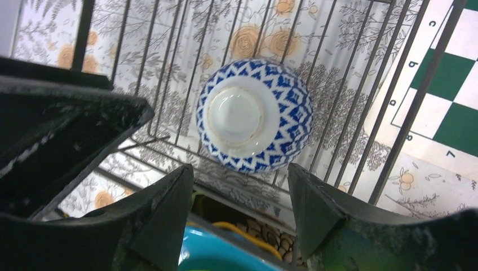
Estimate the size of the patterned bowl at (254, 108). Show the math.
True size ≈ 10.5 cm
Opposite edges: (196, 115), (311, 115)
Size in pixels = 311 - 196 = 115 px
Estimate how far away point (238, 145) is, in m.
0.200
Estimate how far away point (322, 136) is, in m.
0.253
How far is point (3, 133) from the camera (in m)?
0.096
